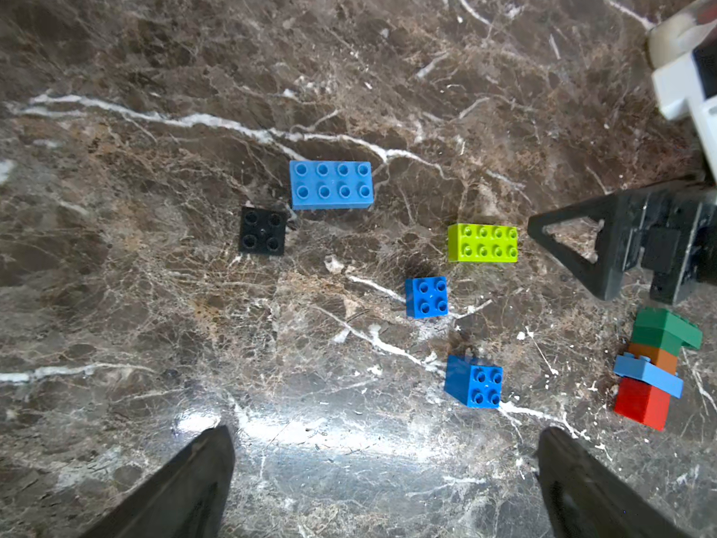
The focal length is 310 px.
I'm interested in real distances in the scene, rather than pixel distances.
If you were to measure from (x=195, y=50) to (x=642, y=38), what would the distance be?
502mm

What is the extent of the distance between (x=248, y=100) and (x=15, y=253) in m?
0.179

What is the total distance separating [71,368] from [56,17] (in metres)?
0.221

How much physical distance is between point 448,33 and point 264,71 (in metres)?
0.179

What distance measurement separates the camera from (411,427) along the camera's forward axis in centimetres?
27.9

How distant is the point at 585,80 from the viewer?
1.107ft

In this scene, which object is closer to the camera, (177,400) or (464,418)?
(177,400)

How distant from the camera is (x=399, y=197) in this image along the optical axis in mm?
281

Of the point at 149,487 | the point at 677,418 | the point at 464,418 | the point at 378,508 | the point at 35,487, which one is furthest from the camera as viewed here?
the point at 677,418

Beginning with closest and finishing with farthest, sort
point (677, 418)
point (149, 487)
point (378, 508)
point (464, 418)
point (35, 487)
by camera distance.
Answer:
point (149, 487), point (35, 487), point (378, 508), point (464, 418), point (677, 418)

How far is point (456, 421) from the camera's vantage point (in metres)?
0.290

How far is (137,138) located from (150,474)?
0.223 m

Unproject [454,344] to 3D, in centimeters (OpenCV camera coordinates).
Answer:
(9.2, 6.7, 29.1)

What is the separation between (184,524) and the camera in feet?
0.268

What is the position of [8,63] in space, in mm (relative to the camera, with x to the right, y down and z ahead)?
(-225, -125, 220)

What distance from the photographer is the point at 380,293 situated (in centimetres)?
27.5

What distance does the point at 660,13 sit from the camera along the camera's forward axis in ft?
1.216

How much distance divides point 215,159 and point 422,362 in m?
0.233

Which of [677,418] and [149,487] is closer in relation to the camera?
[149,487]

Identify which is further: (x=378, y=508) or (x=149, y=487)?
(x=378, y=508)

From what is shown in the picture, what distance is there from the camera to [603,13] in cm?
34.7

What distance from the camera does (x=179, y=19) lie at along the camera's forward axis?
0.243 metres

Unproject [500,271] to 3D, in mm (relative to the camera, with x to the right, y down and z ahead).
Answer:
(144, 3, 305)
